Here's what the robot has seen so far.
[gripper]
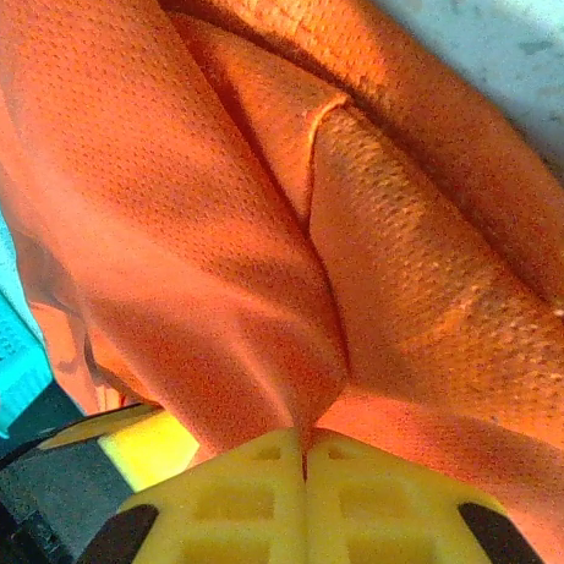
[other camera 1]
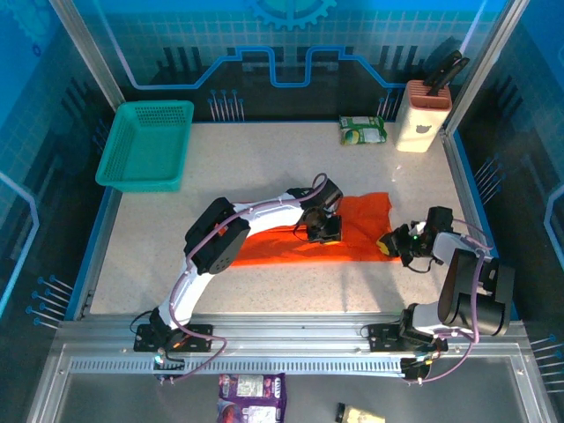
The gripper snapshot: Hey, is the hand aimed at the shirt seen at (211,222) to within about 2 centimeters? No.
